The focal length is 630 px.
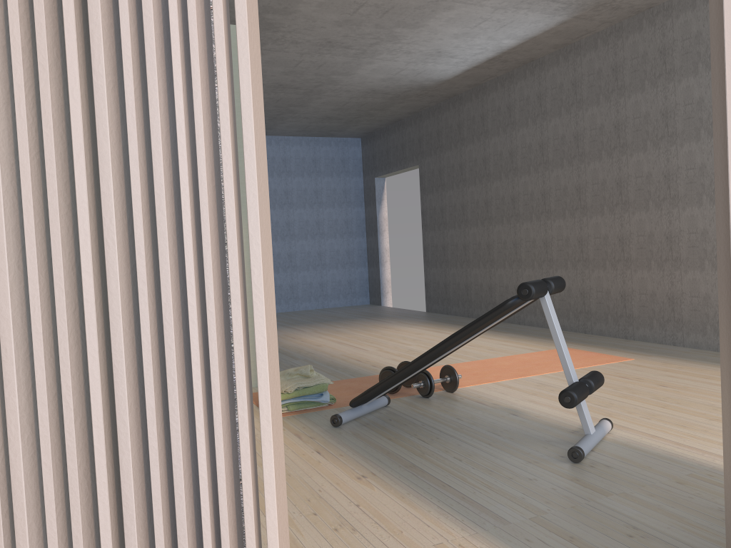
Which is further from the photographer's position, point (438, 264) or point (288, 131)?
point (288, 131)

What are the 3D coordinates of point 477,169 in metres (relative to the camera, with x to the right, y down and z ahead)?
(1.34, -1.24, 7.52)

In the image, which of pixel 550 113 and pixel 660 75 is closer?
pixel 660 75

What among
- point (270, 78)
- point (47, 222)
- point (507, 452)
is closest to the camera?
point (47, 222)

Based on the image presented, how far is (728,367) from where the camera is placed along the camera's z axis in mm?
1267

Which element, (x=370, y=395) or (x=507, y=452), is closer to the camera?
(x=507, y=452)

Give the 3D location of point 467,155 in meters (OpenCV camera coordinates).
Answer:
(1.24, -1.44, 7.71)

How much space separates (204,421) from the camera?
82 cm

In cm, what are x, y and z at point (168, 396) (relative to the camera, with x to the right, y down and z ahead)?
(-25, 15, 80)

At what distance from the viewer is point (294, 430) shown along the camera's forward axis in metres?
3.30

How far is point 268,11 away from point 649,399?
378cm

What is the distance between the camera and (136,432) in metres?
0.79

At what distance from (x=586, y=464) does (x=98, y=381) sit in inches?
90.4

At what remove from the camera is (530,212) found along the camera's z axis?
6712 millimetres

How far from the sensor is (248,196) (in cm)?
84

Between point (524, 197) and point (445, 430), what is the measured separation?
417 cm

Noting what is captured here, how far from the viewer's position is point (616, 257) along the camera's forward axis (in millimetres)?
5674

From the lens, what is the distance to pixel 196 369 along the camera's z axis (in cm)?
81

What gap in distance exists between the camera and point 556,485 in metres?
2.38

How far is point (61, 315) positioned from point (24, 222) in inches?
4.5

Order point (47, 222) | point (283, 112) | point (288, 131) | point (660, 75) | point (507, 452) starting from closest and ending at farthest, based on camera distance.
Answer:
point (47, 222), point (507, 452), point (660, 75), point (283, 112), point (288, 131)

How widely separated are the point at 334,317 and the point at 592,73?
458 centimetres

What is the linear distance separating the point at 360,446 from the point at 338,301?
24.3 ft
